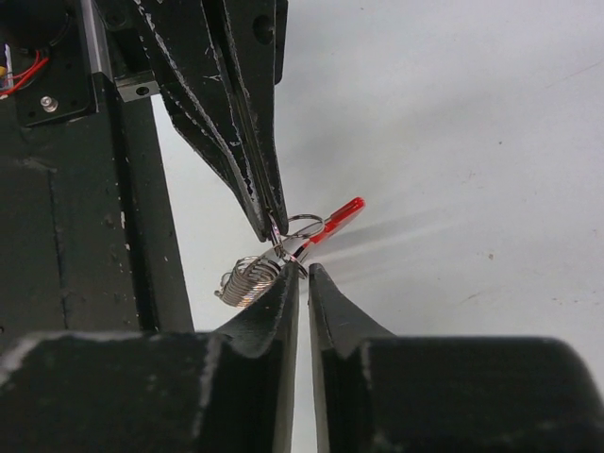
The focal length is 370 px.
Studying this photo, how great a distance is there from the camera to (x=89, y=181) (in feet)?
1.061

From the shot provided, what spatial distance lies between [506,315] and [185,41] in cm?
28.9

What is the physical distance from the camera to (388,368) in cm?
3.3

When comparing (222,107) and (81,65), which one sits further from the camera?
(81,65)

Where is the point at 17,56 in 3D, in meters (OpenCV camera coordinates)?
(-0.273, -0.163, 0.346)

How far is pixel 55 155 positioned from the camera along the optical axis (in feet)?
1.081

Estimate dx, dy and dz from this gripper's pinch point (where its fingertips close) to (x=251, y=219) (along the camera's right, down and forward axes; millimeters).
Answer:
(-23, -21, 13)

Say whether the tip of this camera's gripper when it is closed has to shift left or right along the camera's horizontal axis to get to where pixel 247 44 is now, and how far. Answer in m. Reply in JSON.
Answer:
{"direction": "left", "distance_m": 0.019}

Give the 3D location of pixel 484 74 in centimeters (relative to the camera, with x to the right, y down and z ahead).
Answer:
(16.1, -14.0, 32.9)

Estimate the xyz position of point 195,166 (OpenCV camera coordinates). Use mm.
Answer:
(-97, -55, 325)

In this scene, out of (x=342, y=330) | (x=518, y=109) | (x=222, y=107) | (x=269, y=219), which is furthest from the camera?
(x=518, y=109)

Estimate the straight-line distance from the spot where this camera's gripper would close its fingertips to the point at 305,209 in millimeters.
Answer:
168

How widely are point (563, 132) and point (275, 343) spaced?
351 mm

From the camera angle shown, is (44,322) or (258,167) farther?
(44,322)

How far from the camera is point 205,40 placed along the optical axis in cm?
12.4

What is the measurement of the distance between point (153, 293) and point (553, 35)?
1.390 feet

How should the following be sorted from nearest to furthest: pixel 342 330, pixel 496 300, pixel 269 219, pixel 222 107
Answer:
pixel 342 330 < pixel 222 107 < pixel 269 219 < pixel 496 300

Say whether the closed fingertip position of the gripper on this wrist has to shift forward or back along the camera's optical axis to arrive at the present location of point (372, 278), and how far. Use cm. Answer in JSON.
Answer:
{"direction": "forward", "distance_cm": 15.0}

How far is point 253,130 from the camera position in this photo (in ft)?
0.465

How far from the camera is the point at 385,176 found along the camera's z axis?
0.315m

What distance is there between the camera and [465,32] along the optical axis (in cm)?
33.9

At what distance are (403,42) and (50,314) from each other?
0.389 m

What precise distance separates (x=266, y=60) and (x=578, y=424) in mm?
134

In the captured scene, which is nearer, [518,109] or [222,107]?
[222,107]

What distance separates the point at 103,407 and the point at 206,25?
0.410 feet

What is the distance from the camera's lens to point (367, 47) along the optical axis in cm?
34.1

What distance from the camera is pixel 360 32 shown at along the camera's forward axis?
0.344 metres
